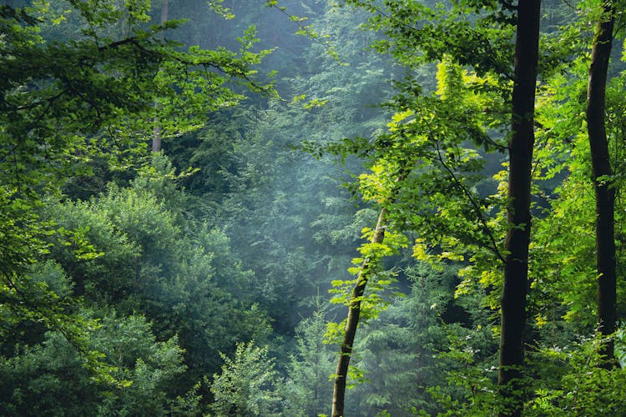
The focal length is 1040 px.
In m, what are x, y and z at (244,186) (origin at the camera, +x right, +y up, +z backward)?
(-3.34, 1.07, -50.56)

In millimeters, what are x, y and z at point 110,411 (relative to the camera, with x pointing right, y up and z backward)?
(-4745, -4765, -24469)

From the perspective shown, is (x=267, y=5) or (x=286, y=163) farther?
(x=286, y=163)

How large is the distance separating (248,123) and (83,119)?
4865 cm

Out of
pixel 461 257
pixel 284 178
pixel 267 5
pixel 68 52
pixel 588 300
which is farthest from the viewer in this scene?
pixel 284 178

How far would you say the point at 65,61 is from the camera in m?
6.54

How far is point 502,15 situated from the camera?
8.20 m

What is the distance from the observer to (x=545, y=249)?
509 inches

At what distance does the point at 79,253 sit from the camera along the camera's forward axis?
12.0 metres

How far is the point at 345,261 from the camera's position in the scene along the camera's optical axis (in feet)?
159

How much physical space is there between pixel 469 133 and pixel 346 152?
987mm

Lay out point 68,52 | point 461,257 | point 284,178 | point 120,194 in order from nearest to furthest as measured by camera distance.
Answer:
point 68,52
point 461,257
point 120,194
point 284,178

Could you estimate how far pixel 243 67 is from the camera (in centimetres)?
830

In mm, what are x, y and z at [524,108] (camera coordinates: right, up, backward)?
(1636, 771, -8070)

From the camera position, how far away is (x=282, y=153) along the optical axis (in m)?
52.3

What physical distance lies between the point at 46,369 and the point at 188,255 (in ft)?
46.5

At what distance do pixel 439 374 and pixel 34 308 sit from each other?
93.5 ft

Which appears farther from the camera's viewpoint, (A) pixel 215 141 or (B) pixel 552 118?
(A) pixel 215 141

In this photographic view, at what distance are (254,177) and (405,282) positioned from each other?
890cm

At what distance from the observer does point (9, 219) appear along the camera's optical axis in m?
10.1

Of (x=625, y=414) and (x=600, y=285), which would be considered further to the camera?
(x=600, y=285)

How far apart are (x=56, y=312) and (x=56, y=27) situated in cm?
3848

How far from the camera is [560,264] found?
42.4 feet
